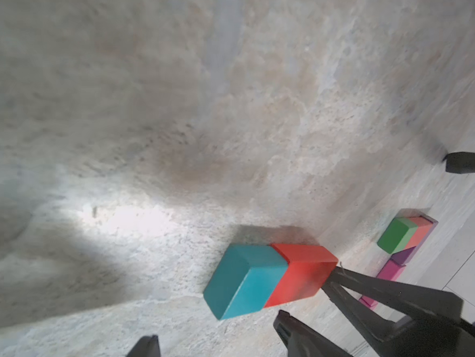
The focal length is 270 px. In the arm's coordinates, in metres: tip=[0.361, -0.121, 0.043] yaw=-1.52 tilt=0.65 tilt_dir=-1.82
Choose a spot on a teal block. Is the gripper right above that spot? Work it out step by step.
Teal block: pixel (245, 280)
Where the gripper would land: (184, 284)
Offset right in the picture ≈ 0.021 m
Offset up in the picture ≈ 0.001 m
Picture right, in the arm's axes = (cos(yaw), sin(yaw)) = (cos(-1.52), sin(-1.52)) = (0.051, -0.999)
Picture up, in the arm's axes = (-sin(yaw), cos(yaw)) = (0.999, 0.051)
Move = offset right × picture right + offset up × picture up = 0.021 × (0.051, -0.999) + 0.001 × (0.999, 0.051) = (0.002, -0.021) m
Goal = tip + move = (0.361, -0.121) + (0.002, -0.021) = (0.363, -0.142) m
Distance to move = √(0.002² + (-0.021)²) = 0.021 m
Lined up (within 0.02 m)? 0.021 ≥ 0.02, so no
